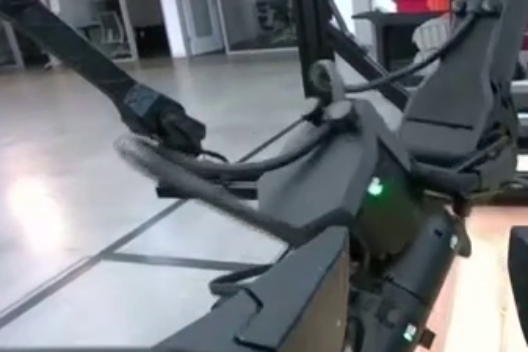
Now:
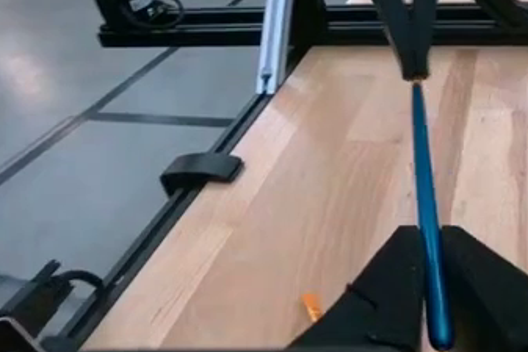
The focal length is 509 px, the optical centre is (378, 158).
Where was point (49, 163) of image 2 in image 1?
[59, 302]
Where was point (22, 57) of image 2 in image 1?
[48, 198]
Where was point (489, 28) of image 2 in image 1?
hidden
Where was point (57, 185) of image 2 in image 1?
[64, 324]
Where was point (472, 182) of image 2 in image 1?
[464, 315]
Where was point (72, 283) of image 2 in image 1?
out of view
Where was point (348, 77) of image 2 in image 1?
hidden
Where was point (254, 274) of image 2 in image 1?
out of view
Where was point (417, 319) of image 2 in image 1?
on the gripper
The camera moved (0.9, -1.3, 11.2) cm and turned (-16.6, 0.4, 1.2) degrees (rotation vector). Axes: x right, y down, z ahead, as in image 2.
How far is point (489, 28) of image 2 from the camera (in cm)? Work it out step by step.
In image 1: hidden, so can't triangulate
Estimated depth: about 52.2 cm
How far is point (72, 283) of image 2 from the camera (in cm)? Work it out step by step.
In image 1: out of view, so can't triangulate
Estimated depth: about 29.2 cm
